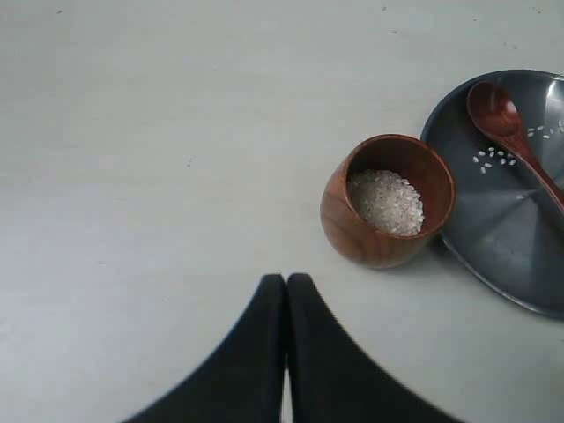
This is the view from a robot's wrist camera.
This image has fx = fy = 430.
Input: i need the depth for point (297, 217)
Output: Estimated at 32.0 centimetres.
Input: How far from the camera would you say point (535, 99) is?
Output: Somewhere near 36.7 centimetres.
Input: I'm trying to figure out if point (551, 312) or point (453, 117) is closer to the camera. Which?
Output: Point (551, 312) is nearer.
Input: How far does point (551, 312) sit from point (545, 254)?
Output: Estimated: 4.6 centimetres.
